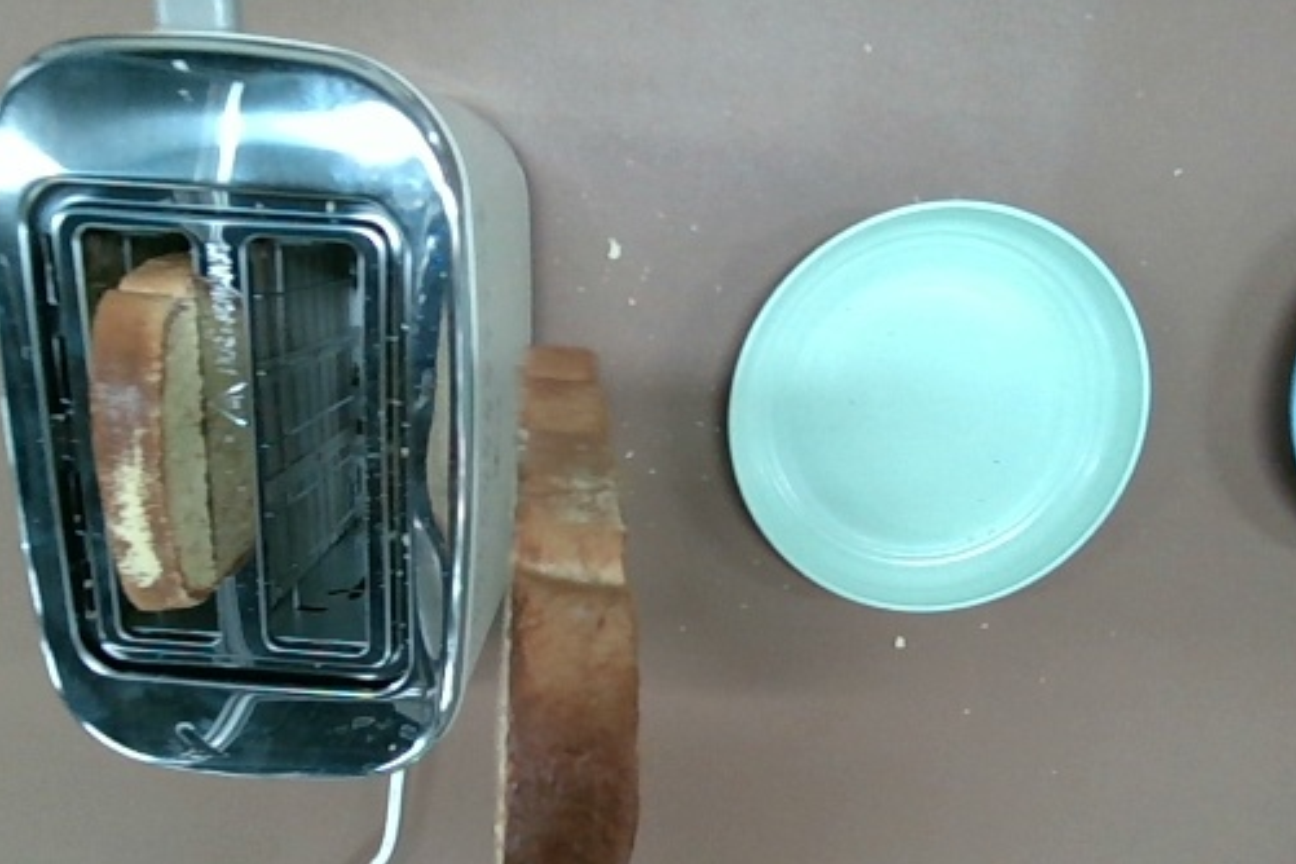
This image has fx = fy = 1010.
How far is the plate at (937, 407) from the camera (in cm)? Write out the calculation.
True size ~ 19.8 cm
Edges: (730, 406), (1147, 406)
Apparent size = 1147 - 730 = 417 px
Distance = focal length * true size / apparent size = 1010 * 19.8 / 417 = 48.0 cm
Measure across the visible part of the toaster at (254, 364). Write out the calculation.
True size ~ 24.6 cm
Edges: (254, 37), (254, 774)
Apparent size = 774 - 37 = 737 px
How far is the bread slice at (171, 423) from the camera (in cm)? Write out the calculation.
True size ~ 10.7 cm
Edges: (162, 258), (181, 606)
Apparent size = sqrt((181 - 162)**2 + (606 - 258)**2) = 349 px
Distance = focal length * true size / apparent size = 1010 * 10.7 / 349 = 31.0 cm
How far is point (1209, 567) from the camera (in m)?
0.526
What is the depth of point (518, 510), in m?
0.162
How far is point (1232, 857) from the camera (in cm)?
58.3
